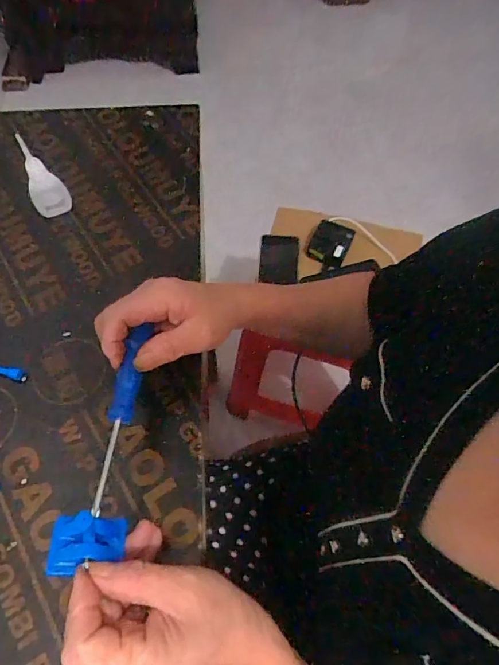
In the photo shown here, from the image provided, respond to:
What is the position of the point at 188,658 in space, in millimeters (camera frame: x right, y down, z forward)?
(-32, 172, 237)

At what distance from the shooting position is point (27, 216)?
0.483m

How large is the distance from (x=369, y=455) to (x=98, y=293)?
0.342 metres

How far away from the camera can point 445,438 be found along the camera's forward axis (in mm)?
462

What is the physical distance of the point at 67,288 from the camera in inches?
17.45

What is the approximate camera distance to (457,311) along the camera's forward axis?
1.479 feet

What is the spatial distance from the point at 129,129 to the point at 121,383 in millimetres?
363

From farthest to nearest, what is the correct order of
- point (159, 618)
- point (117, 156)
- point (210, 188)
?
1. point (210, 188)
2. point (117, 156)
3. point (159, 618)

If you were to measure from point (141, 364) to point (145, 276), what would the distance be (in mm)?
155

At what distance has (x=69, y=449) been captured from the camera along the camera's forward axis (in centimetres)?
37.0

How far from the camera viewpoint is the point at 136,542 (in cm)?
30.3

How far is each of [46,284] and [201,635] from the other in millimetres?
340

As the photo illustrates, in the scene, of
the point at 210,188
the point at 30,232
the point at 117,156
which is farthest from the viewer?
the point at 210,188

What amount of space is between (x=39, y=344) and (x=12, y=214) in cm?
16.7

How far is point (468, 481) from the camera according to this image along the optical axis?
0.230 m

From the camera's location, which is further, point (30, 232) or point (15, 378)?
point (30, 232)

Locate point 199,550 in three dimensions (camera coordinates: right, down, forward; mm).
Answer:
(-37, 162, 334)

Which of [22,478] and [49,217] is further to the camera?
[49,217]

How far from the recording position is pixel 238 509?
21.61 inches

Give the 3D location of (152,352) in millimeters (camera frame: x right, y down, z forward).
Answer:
(-73, 15, 337)

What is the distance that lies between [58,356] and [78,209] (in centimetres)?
17.6

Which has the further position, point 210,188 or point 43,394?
point 210,188

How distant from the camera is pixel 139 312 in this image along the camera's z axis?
0.333 meters
